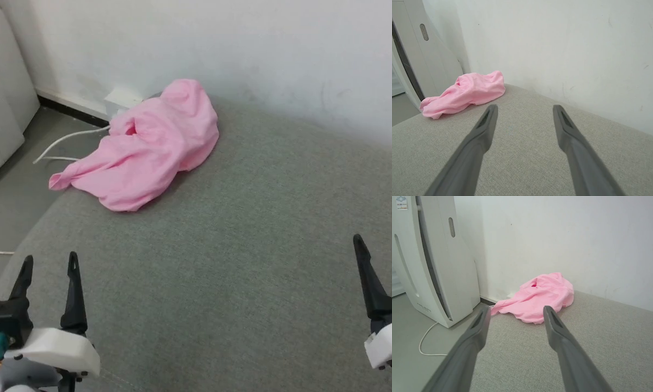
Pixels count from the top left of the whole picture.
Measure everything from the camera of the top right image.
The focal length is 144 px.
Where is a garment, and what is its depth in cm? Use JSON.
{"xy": [466, 92], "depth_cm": 39.4}
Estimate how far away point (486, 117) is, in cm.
9.5
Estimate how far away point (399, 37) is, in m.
0.686
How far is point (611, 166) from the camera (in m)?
0.243
